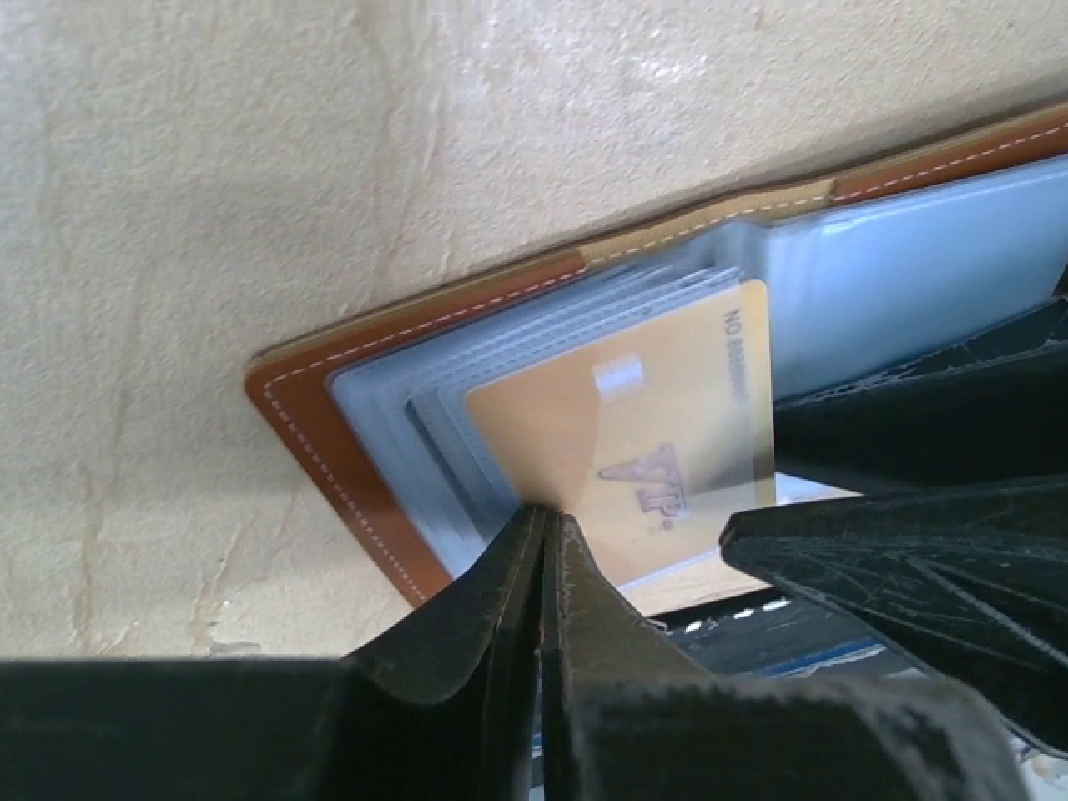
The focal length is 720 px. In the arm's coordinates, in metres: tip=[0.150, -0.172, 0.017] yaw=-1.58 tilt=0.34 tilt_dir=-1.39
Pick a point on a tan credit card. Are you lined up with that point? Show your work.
Tan credit card: at (628, 426)
Going straight down, the gripper lands at: (525, 473)
Gap right in the image ≈ 0.019 m
Gap up in the image ≈ 0.021 m
Image right, in the arm's axes = (cos(yaw), sin(yaw)) = (cos(-1.58), sin(-1.58)) = (-0.009, -1.000)
Image up, in the arm's axes = (-sin(yaw), cos(yaw)) = (1.000, -0.009)
Move = gap right · image right + gap up · image up = 0.019 · (-0.009, -1.000) + 0.021 · (1.000, -0.009) = (0.021, -0.019) m
Goal = tip + move = (0.150, -0.172) + (0.021, -0.019) = (0.171, -0.191) m
Length of the move = √(0.021² + (-0.019)²) = 0.028 m
Lined up (within 0.02 m)? 0.028 ≥ 0.02, so no
